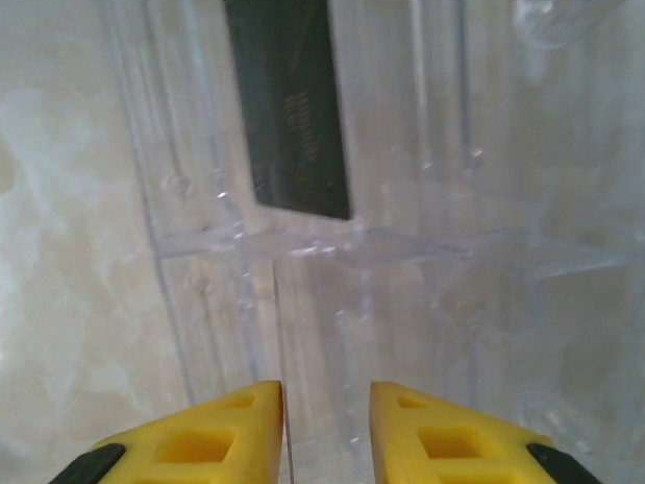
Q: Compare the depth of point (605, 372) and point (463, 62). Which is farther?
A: point (605, 372)
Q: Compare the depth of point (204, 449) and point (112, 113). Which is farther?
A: point (112, 113)
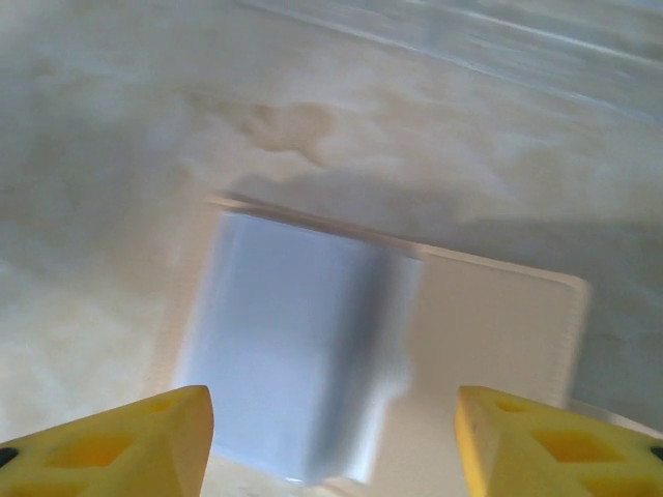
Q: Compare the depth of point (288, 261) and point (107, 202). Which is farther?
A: point (107, 202)
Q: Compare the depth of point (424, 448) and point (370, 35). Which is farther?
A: point (370, 35)
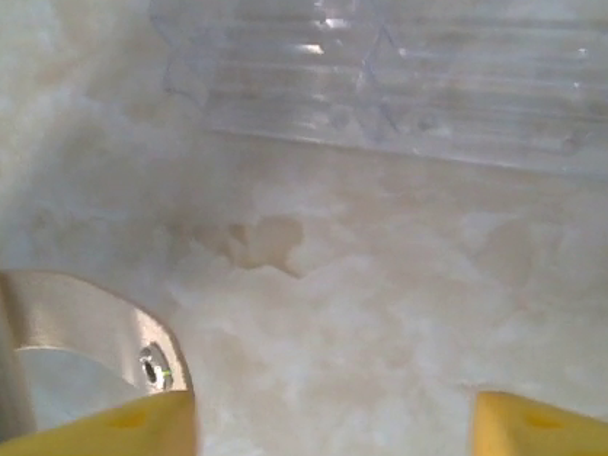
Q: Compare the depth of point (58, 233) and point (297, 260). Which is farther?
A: point (58, 233)
